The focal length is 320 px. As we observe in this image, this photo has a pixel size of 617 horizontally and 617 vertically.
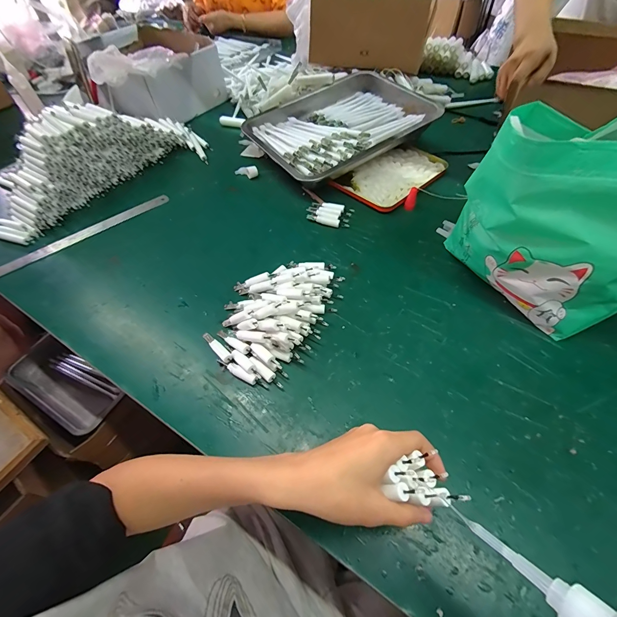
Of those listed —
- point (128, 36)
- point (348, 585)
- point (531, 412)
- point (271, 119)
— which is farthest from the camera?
point (128, 36)

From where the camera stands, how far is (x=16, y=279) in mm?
537

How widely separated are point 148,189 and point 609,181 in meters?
0.712

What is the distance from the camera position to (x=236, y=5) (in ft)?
4.020

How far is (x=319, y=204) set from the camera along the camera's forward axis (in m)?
0.578

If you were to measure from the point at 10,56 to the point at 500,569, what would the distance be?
1.745 metres

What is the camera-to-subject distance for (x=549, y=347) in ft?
1.320

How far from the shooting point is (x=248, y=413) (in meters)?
0.373

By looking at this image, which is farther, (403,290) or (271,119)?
(271,119)

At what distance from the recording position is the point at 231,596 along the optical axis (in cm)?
39.0

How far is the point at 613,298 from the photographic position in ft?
1.188

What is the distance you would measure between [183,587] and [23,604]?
0.206 metres

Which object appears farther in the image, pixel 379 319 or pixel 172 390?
pixel 379 319

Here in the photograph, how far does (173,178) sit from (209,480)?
62.5 centimetres

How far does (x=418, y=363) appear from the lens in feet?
1.304

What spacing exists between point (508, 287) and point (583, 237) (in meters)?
0.100

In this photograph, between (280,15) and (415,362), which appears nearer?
(415,362)

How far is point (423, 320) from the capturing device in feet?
1.432

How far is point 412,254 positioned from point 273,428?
340 millimetres

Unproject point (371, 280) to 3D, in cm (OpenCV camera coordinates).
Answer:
(9.6, -4.3, 48.3)

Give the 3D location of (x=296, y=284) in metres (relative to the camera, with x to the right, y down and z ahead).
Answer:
(-0.017, -0.033, 0.441)

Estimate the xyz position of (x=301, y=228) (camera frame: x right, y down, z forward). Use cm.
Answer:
(-1.3, -14.2, 56.1)

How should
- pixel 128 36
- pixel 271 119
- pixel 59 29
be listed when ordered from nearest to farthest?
pixel 271 119
pixel 128 36
pixel 59 29
